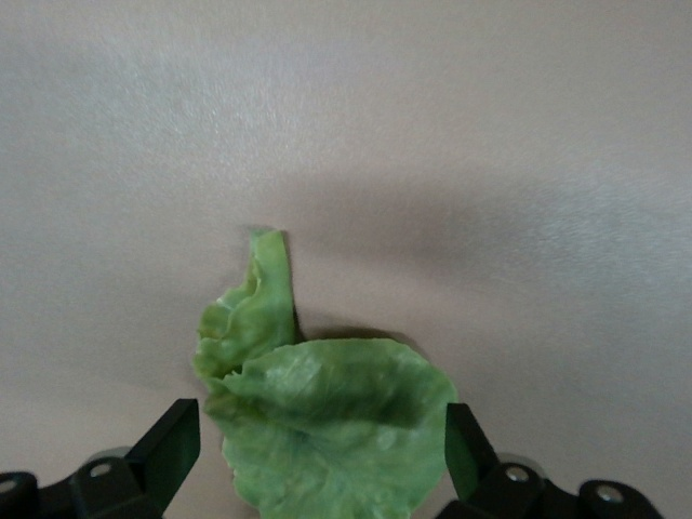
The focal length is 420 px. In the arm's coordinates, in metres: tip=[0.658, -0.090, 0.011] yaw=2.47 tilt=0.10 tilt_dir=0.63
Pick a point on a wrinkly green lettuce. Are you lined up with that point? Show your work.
Wrinkly green lettuce: at (330, 424)
Spot straight below the gripper: (323, 422)
Offset right in the image ≈ 0.003 m
Offset up in the image ≈ 0.001 m
Image right, in the arm's axes = (cos(yaw), sin(yaw)) = (cos(2.47), sin(2.47)) = (-0.783, 0.622)
Image up, in the arm's axes = (-sin(yaw), cos(yaw)) = (-0.622, -0.783)
Move = offset right × image right + offset up × image up = 0.003 × (-0.783, 0.622) + 0.001 × (-0.622, -0.783) = (-0.003, 0.001) m
New position = tip + move = (0.658, -0.090) + (-0.003, 0.001) = (0.655, -0.089) m
Distance to move = √((-0.003)² + 0.001²) = 0.003 m
Lined up (within 0.02 m)? 0.003 < 0.02, so yes
